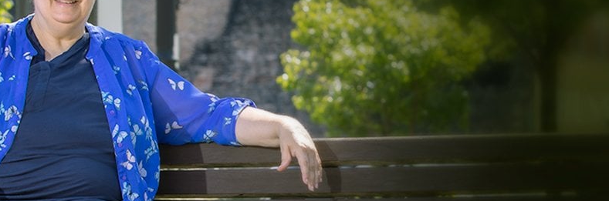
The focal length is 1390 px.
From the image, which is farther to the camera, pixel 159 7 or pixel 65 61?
pixel 159 7

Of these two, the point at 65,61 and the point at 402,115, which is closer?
the point at 65,61

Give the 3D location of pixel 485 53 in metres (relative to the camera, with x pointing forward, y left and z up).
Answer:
(13.33, -1.74, 0.45)

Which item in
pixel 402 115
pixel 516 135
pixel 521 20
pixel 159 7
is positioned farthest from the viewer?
pixel 402 115

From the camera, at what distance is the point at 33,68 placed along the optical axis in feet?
11.1

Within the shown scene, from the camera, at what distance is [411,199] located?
3.30 meters

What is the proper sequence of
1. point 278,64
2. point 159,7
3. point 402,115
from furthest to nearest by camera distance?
point 278,64
point 402,115
point 159,7

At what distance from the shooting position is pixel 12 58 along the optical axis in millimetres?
3375

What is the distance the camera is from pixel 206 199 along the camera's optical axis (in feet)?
11.4

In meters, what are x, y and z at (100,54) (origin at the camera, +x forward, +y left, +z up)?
(3.41, 0.50, 0.11)

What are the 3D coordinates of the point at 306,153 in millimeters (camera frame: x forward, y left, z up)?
(3167, -3, -121)

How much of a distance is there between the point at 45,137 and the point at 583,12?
231cm

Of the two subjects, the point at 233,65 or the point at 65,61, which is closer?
the point at 65,61

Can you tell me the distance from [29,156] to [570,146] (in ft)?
4.12

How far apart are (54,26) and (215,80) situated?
18.8 meters

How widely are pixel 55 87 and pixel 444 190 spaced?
3.17 feet

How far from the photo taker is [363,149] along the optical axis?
3.27m

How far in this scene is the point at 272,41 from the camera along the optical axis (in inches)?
863

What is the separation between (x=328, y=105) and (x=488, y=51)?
3.72 meters

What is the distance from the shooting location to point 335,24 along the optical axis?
1577 cm

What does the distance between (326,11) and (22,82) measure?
12.8 metres

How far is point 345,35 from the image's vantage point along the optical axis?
1552 centimetres

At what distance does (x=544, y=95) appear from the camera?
3268mm
